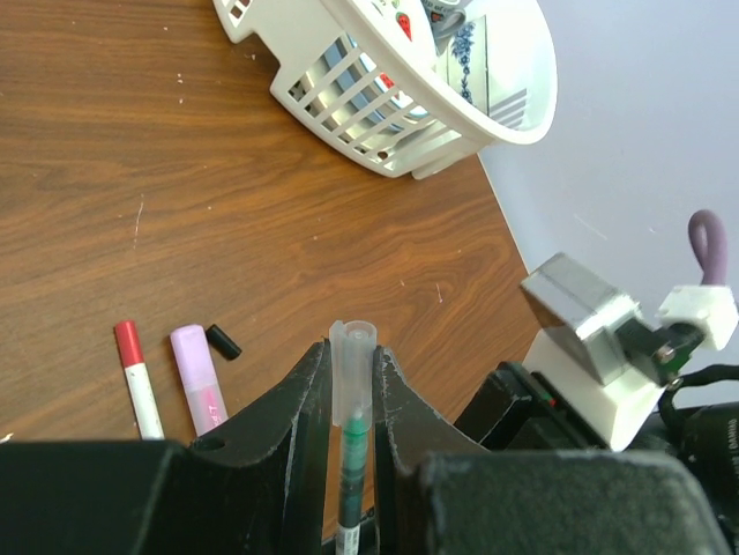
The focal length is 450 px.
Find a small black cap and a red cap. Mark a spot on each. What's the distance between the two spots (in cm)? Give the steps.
Small black cap: at (216, 335), depth ≈ 34.2 cm
Red cap: at (129, 347), depth ≈ 30.0 cm
Gap in the image plane ≈ 4.4 cm
Depth gap = 34.2 - 30.0 = 4.2 cm
Distance = √(gap in the image plane² + depth gap²) = √(4.4² + 4.2²) = 6.1 cm
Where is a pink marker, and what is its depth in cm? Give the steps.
Pixel: (206, 404)
Edges: (182, 383), (214, 374)
Apparent size = √((214 - 182)² + (383 - 374)²) = 33 px
Physical size ≈ 2.2 cm
Depth = focal length · physical size / apparent size = 450 · 2.2 / 33 = 30.0 cm
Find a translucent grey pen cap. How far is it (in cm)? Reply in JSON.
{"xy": [352, 340], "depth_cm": 14.3}
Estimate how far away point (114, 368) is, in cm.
29.9
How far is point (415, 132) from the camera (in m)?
0.46
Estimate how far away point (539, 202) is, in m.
0.73
